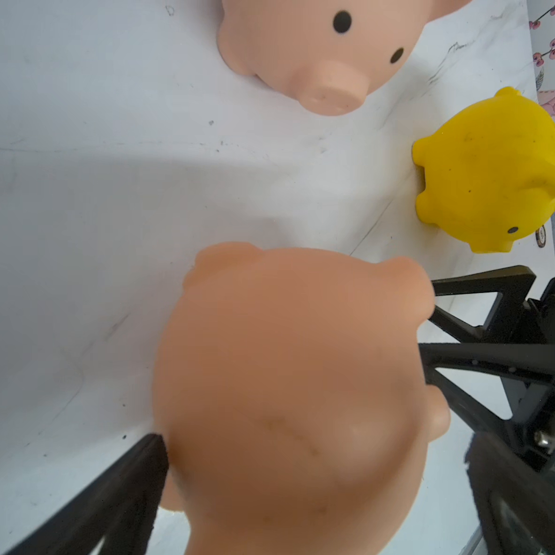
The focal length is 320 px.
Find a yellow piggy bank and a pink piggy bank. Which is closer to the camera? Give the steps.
Yellow piggy bank: pixel (493, 157), depth ~ 22.8 cm
Pink piggy bank: pixel (324, 49), depth ~ 13.4 cm
Comparison: 13.4 < 22.8
Closer: pink piggy bank
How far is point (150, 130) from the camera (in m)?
0.148
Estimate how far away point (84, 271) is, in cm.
13.0
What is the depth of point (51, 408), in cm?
12.2
